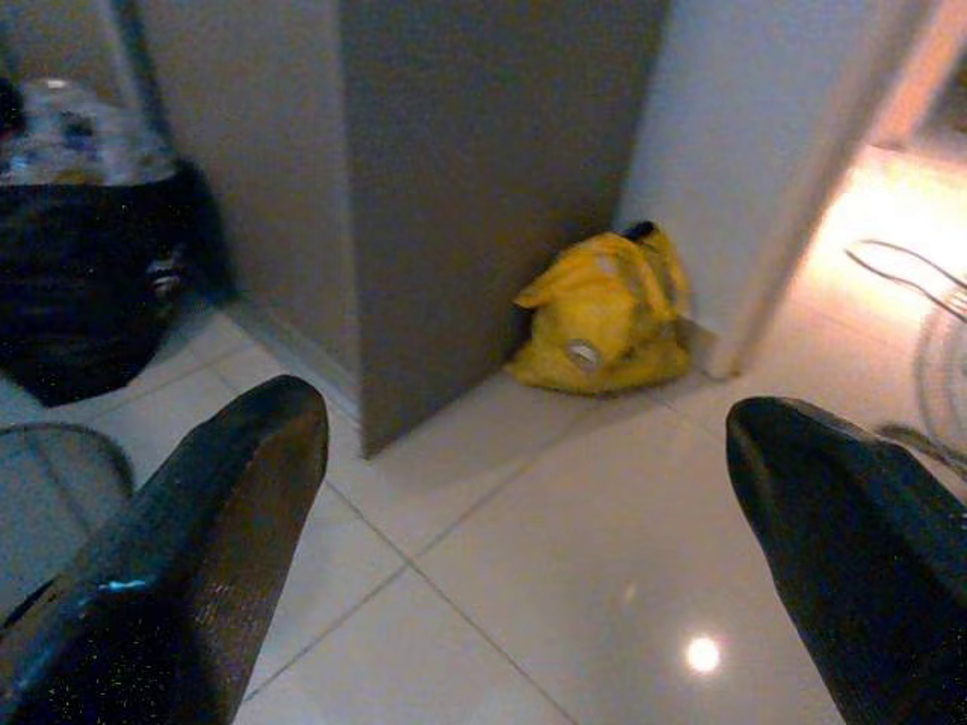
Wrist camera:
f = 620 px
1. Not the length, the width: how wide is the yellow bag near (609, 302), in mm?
262 millimeters.
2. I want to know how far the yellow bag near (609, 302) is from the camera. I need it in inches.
35.9 inches.
